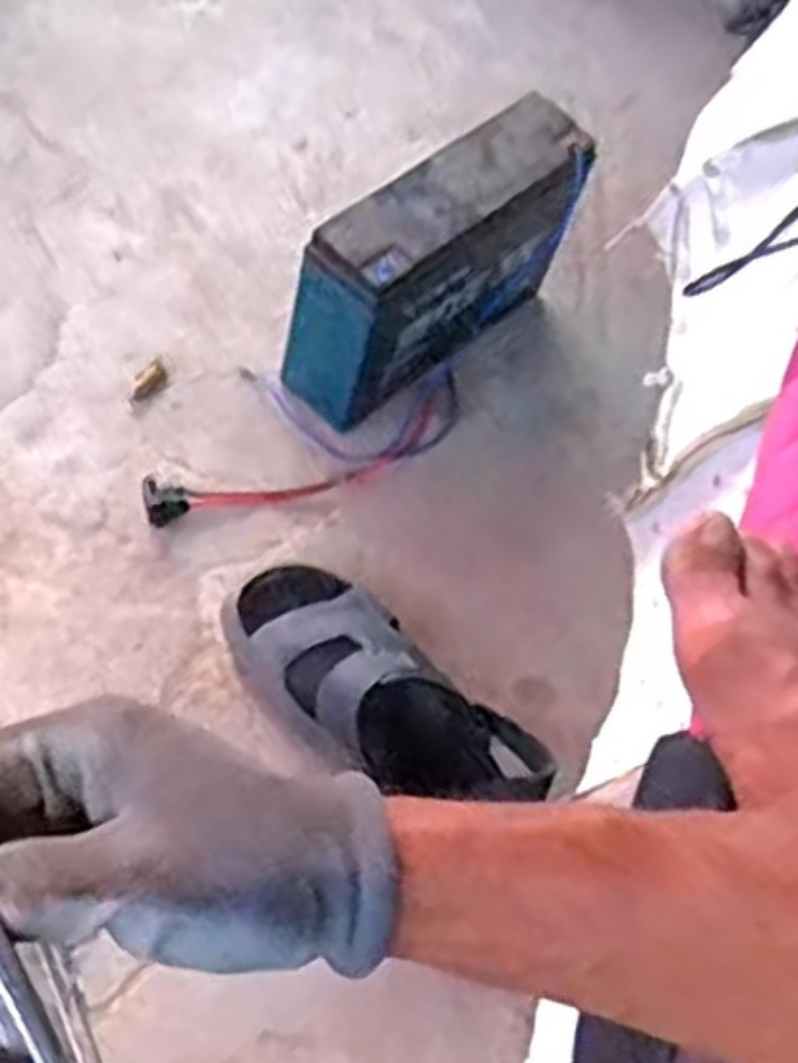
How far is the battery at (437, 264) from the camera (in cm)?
101.3
